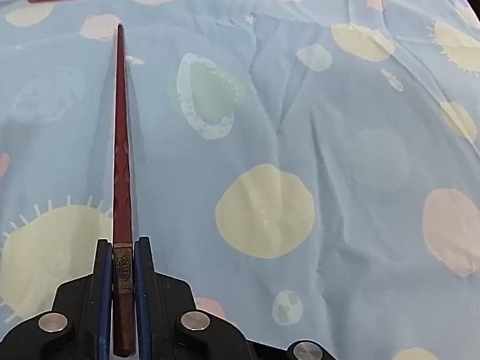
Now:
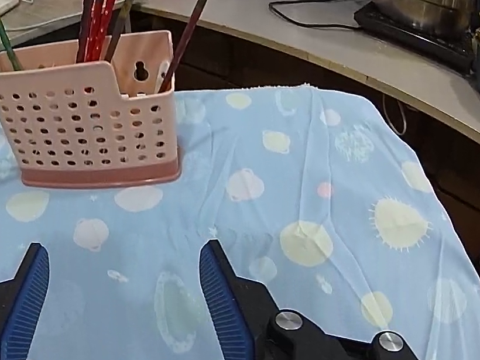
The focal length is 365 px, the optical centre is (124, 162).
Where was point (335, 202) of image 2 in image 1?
[389, 15]
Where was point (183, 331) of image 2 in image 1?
[217, 113]
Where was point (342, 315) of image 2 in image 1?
[422, 118]
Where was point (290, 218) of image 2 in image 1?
[339, 19]
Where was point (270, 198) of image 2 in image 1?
[313, 2]
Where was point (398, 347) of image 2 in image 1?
on the gripper
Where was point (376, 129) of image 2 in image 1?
out of view
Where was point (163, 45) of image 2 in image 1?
out of view
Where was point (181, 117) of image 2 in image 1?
out of view
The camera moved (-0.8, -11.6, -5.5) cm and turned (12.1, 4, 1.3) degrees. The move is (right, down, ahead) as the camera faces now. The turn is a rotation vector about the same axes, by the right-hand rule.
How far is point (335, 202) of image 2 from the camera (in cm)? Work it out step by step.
Match in image 1: (389, 15)
Lens distortion: too large to triangulate
Depth ~ 31.6 cm
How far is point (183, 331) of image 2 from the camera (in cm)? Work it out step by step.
Match in image 1: (217, 113)
Lens distortion: too large to triangulate
Depth ~ 25.7 cm
